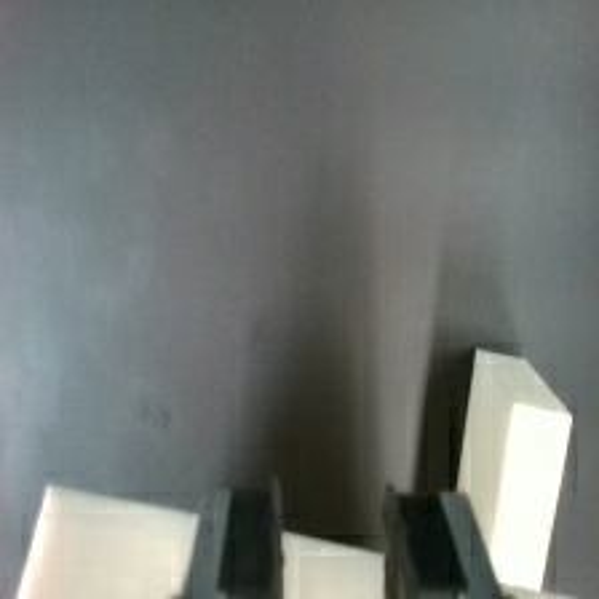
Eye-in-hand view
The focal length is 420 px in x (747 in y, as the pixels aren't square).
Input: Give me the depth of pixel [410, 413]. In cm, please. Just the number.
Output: 17.0
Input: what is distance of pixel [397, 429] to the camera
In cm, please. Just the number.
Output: 17.1
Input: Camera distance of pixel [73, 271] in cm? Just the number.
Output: 15.7
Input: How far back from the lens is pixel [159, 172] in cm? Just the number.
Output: 15.3
